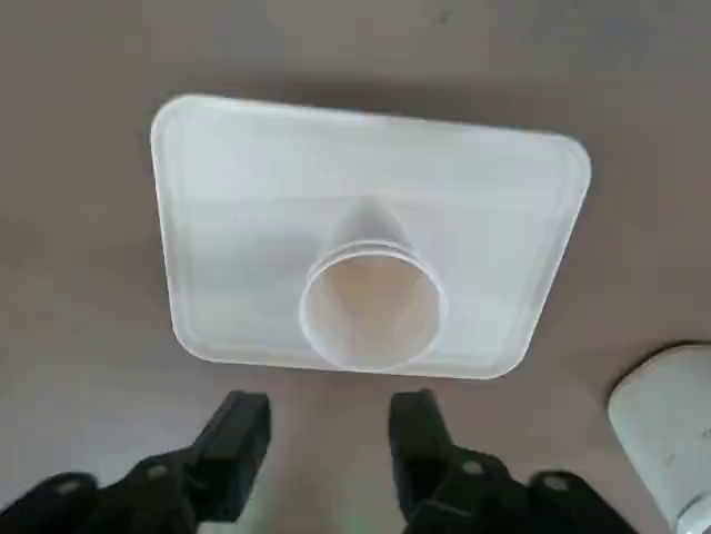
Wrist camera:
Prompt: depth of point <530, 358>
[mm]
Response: 392 millimetres

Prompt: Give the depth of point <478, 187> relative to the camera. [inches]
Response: 12.2 inches

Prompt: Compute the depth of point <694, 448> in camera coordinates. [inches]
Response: 12.6 inches

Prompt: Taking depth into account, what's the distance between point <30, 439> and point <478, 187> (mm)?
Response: 494 millimetres

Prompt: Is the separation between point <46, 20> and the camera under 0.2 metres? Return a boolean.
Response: false

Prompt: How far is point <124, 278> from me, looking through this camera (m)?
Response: 0.344 metres

